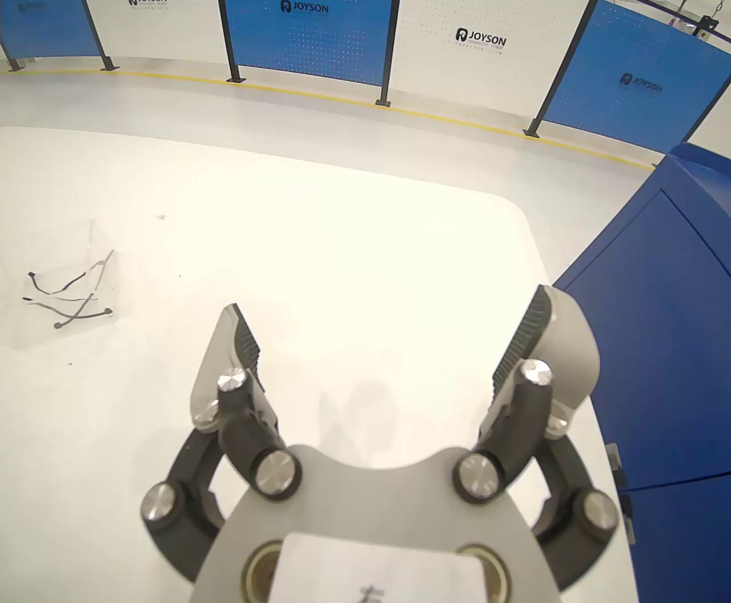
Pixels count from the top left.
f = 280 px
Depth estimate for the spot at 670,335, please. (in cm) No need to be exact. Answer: About 24cm.
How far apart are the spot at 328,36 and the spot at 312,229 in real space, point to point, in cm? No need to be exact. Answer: About 285cm.
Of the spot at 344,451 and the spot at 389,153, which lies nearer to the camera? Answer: The spot at 344,451.
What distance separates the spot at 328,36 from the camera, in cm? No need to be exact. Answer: About 224cm.
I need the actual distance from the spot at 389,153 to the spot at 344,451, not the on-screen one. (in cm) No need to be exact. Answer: About 213cm.
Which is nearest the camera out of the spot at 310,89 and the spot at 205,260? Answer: The spot at 205,260.
